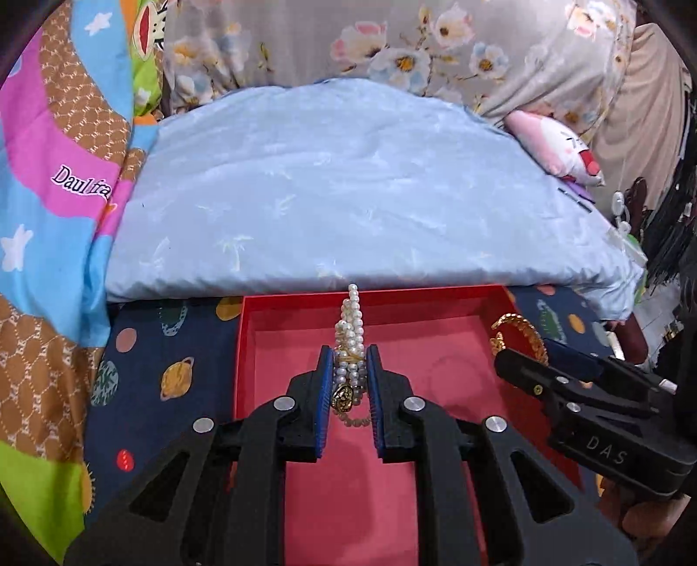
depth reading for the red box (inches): 6
